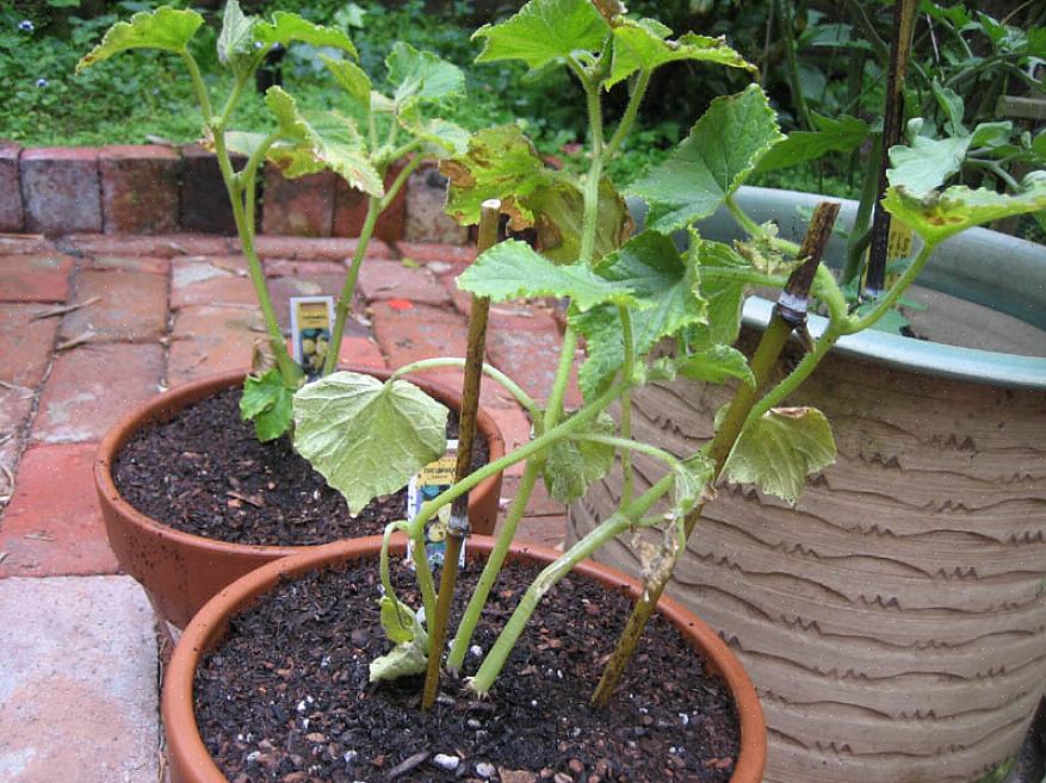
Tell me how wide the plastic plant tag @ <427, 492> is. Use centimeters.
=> 2.7 cm
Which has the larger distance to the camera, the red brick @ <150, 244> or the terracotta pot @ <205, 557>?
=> the red brick
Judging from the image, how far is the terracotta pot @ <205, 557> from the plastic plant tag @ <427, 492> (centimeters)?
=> 17.5 cm
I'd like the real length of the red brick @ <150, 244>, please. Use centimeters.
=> 20.9 cm
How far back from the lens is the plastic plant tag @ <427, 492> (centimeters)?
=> 102.0 cm
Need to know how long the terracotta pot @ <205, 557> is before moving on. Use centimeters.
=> 27.6 cm
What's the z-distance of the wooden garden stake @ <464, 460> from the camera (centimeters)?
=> 87.9 cm
